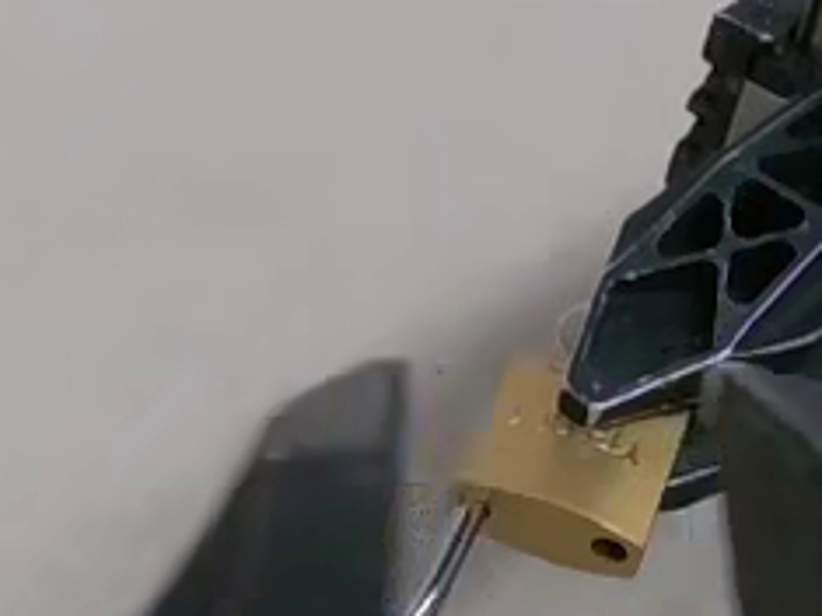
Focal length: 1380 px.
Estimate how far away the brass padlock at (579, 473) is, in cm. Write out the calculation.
Actual size ≈ 2.1 cm
Edges: (480, 437), (658, 502)
Apparent size = sqrt((658 - 480)^2 + (502 - 437)^2) = 189 px
Depth = focal length * actual size / apparent size = 1380 * 2.1 / 189 = 15.3 cm
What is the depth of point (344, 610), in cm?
7.4
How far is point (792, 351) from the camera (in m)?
0.172
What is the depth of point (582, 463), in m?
0.157
